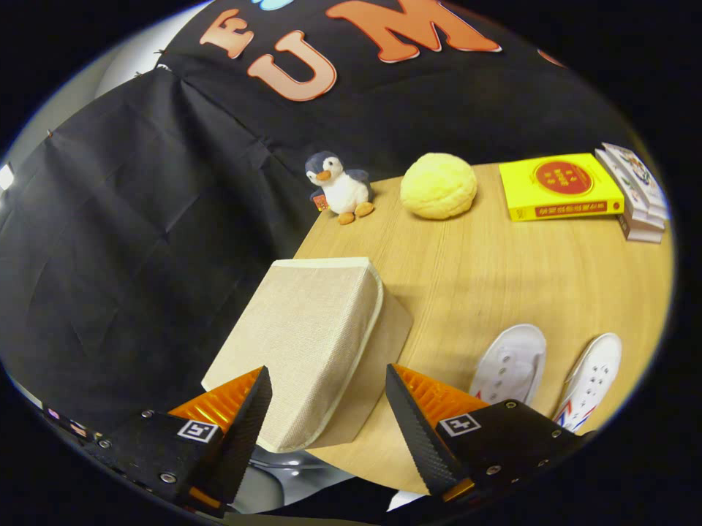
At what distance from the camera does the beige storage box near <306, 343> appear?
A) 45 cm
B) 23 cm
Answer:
B) 23 cm
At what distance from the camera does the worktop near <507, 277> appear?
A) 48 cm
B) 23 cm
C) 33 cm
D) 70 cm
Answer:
C) 33 cm
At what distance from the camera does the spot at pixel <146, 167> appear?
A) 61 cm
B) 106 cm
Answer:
A) 61 cm
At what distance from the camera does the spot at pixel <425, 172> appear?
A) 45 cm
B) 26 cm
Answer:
A) 45 cm
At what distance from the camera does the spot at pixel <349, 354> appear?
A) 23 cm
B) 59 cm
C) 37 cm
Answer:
A) 23 cm
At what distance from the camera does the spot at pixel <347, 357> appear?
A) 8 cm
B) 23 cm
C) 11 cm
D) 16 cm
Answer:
B) 23 cm
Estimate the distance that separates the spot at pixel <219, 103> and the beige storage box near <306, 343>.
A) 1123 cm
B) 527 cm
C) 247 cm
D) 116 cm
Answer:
D) 116 cm
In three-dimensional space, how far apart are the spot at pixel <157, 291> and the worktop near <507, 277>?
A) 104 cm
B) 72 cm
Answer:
A) 104 cm
